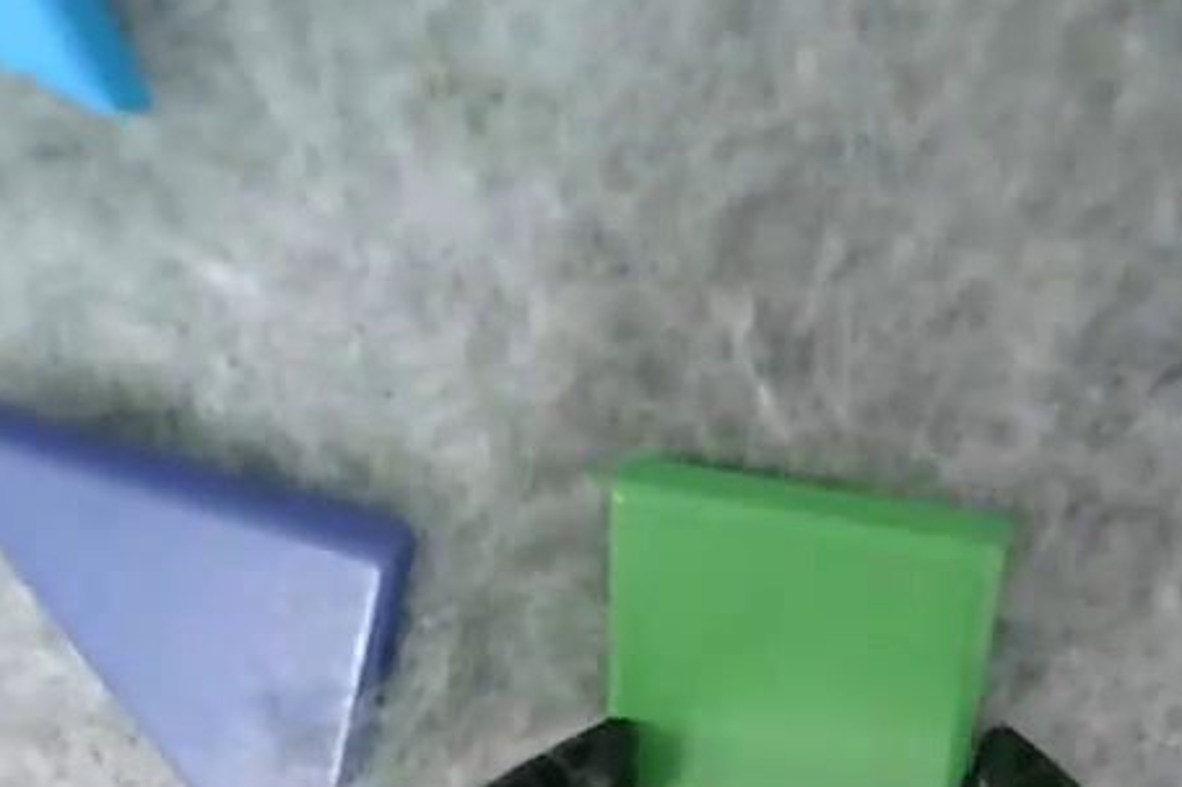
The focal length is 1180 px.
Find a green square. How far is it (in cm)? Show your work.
Location: (806, 655)
Edge pixels: (611, 630), (983, 692)
Size in pixels = √((983 - 611)² + (692 - 630)²) = 377 px
Actual size ≈ 3.5 cm
Distance from the camera = focal length × actual size / size in pixels = 1180 × 3.5 / 377 = 11.0 cm
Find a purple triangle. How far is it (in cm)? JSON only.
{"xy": [193, 622], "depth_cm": 11.4}
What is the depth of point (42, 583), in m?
0.113
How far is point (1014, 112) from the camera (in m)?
0.098
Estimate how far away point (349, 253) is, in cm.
10.6
